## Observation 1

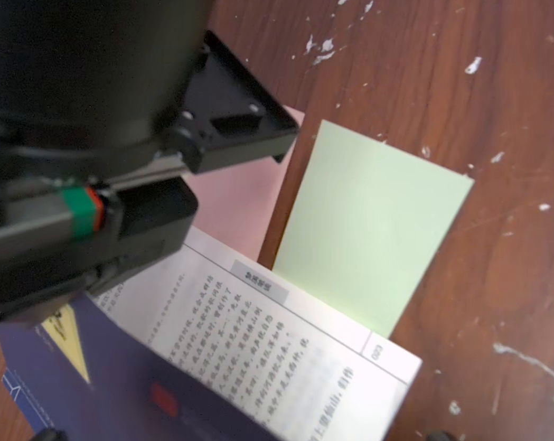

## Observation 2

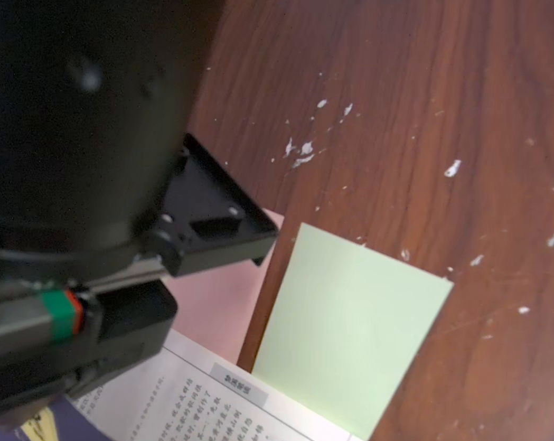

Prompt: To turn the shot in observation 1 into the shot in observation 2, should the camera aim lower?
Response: No.

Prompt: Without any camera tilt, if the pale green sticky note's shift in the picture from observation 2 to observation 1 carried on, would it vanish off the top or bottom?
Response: Top.

